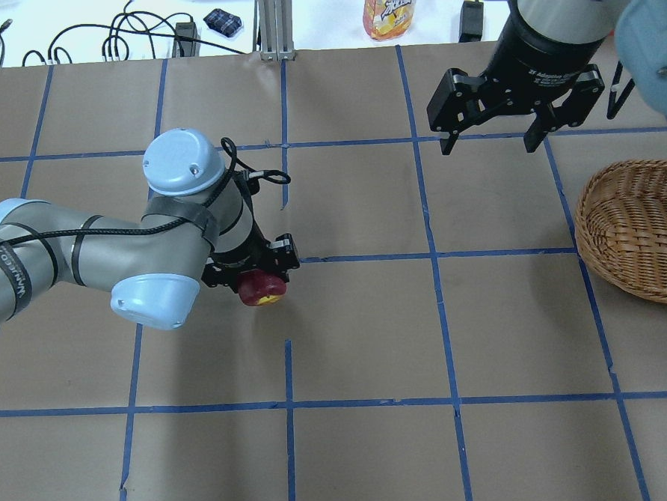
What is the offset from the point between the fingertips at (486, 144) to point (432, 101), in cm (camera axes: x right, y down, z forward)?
-7.7, -2.7, -6.2
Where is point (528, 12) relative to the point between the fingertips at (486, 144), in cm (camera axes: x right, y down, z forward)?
-3.7, -6.0, -17.0
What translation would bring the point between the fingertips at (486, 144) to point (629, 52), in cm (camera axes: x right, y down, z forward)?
-3.6, 1.7, -28.3
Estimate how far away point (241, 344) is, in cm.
82.9
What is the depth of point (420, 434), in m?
0.757
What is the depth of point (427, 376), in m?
0.793
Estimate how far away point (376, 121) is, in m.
0.993
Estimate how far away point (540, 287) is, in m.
0.840
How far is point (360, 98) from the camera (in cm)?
102.0
